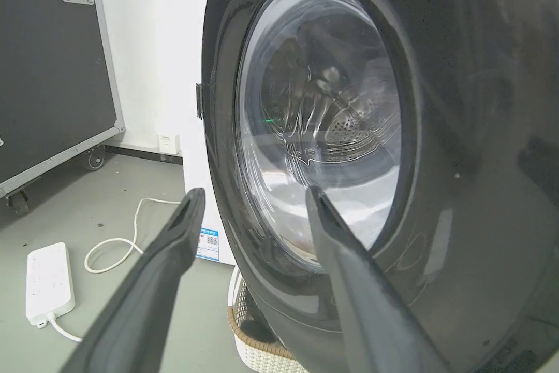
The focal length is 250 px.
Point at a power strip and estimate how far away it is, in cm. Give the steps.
Pixel: (48, 298)
Edges: (26, 288), (71, 282)
Apparent size = sqrt((71 - 26)^2 + (288 - 282)^2) = 45 px
True size: about 10.9 cm
Distance = focal length * true size / apparent size = 250 * 10.9 / 45 = 60.6 cm
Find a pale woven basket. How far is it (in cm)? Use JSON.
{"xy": [267, 358], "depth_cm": 42.2}
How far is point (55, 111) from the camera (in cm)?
85.8
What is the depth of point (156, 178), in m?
1.12
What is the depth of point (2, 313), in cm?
56.6
